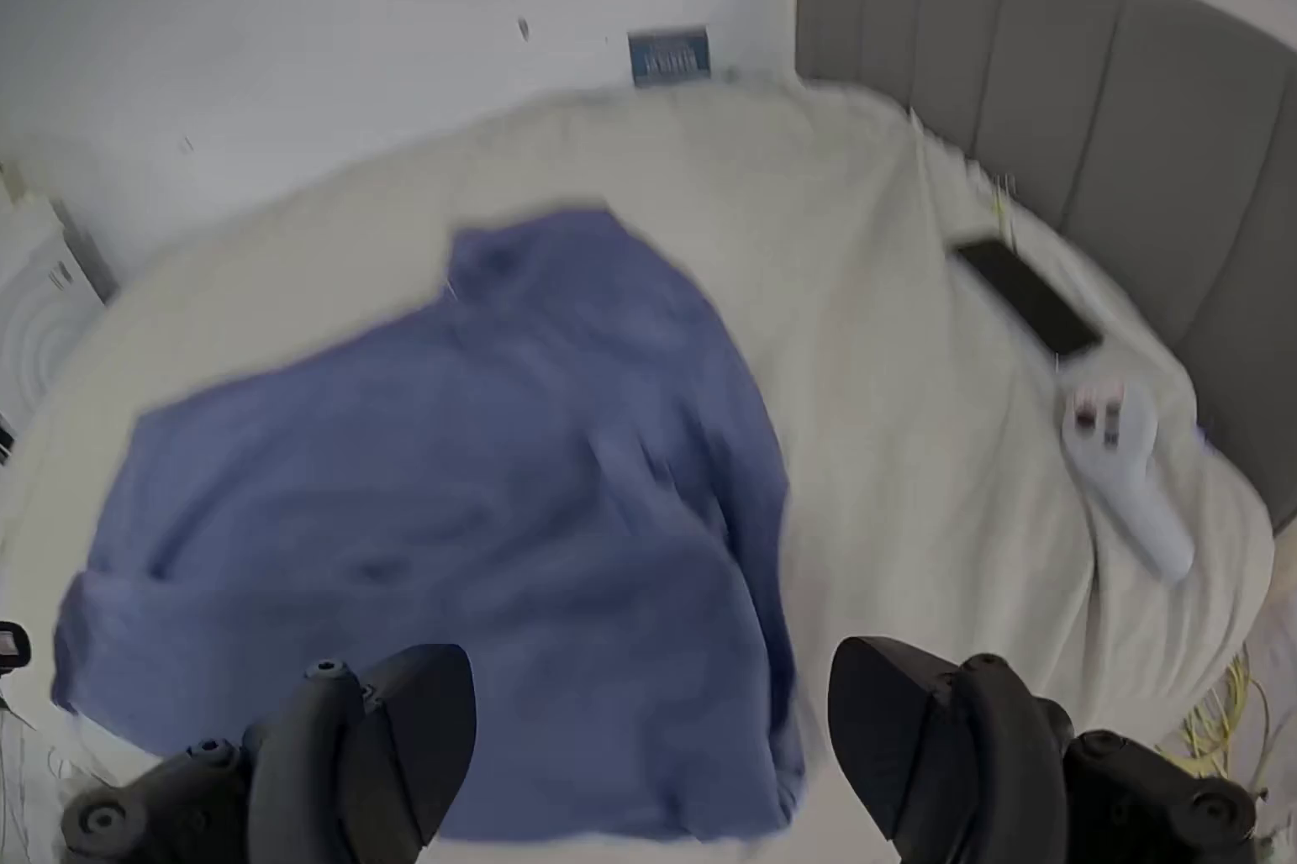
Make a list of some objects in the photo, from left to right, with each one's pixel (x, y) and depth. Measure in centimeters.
1. blue shirt: [562, 468], 25.2 cm
2. dark blue box: [668, 55], 86.2 cm
3. black electronic device: [1051, 320], 28.2 cm

